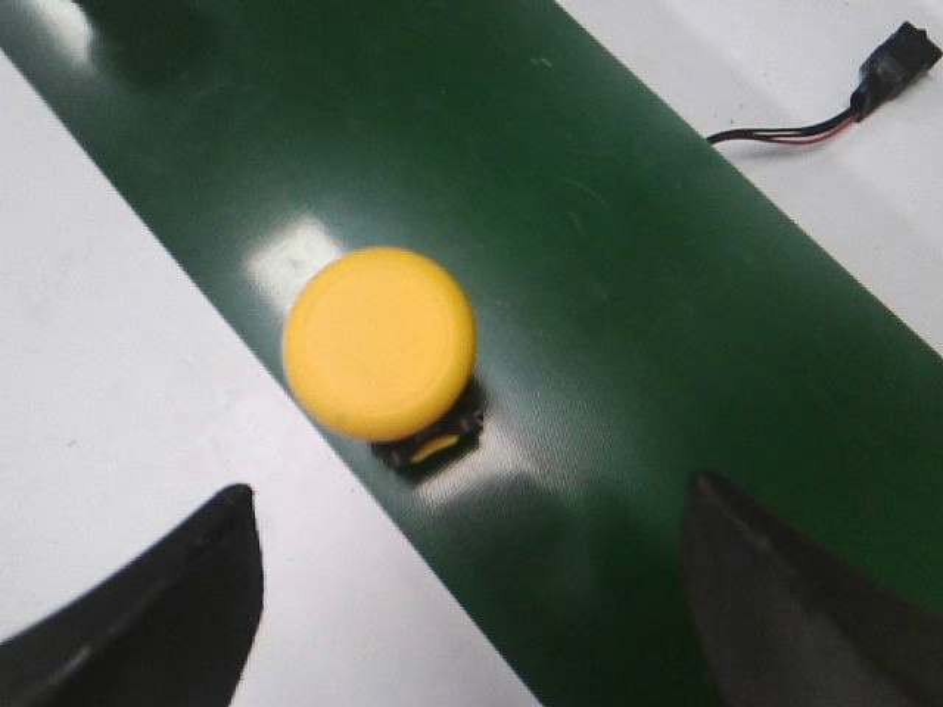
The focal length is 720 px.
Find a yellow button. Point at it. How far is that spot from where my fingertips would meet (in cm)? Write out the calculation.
Where the fingertips would meet: at (485, 535), depth ~ 11.7 cm
Yellow button: at (377, 346), depth ~ 14.8 cm
Ahead = object depth - fingertip depth = 14.8 - 11.7 = 3.1 cm
Right of the fingertips ~ -2.1 cm
Down from the fingertips ~ -3.0 cm
Distance = sqrt(ahead**2 + right**2 + down**2) = sqrt(3.1**2 + (-2.1)**2 + (-3.0)**2) = 4.8 cm
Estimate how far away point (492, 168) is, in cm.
22.9
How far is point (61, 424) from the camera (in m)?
0.283
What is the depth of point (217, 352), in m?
0.290
